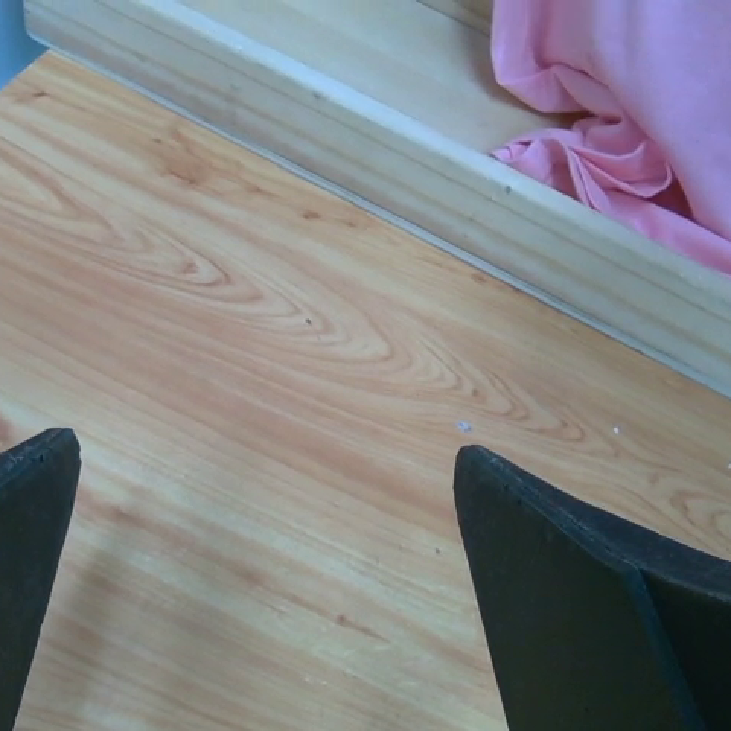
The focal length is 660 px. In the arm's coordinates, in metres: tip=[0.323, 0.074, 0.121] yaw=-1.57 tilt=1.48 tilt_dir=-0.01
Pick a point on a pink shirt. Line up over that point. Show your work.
Pink shirt: at (708, 137)
Where the gripper would land: (205, 591)
Gap right in the image ~ 0.236 m
Gap up in the image ~ 0.230 m
Image right, in the arm's axes = (cos(yaw), sin(yaw)) = (cos(-1.57), sin(-1.57)) = (0.001, -1.000)
Image up, in the arm's axes = (-sin(yaw), cos(yaw)) = (1.000, 0.001)
Move = gap right * image right + gap up * image up = 0.236 * (0.001, -1.000) + 0.230 * (1.000, 0.001) = (0.230, -0.236) m
New position = tip + move = (0.323, 0.074) + (0.230, -0.236) = (0.553, -0.162) m
Length of the move = sqrt(0.230**2 + (-0.236)**2) = 0.330 m
Lined up already (within 0.02 m)? 0.330 >= 0.02, so no
